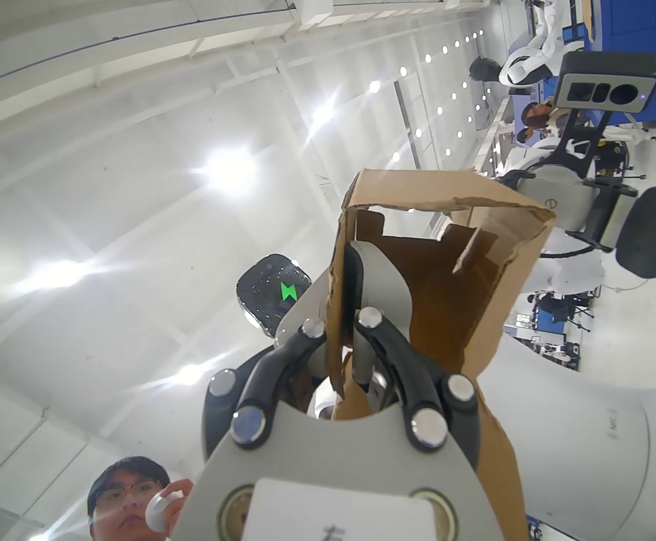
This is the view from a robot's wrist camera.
Out of the surface at <435, 501> and the surface at <423, 65>, which is closer in? Answer: Closer: the surface at <435, 501>
What distance is the surface at <228, 328> from the camera at, in cm? Answer: Roughly 420 cm from the viewpoint.
How far into the scene is the surface at <306, 351>, counting from the camera, in cm? Answer: The camera is 8 cm from the surface at <306, 351>.
Tell me the distance between the camera and the surface at <100, 174>. I need it in cm. Answer: Approximately 311 cm.
At what distance from the camera does the surface at <157, 98> appear, in cm? Answer: It's about 329 cm away.
Compute the depth of the surface at <428, 158> in camera coordinates. I need it in cm. Answer: About 620 cm.
So how far is the surface at <428, 158> from the surface at <157, 98>, in cm? Answer: 572 cm or so.
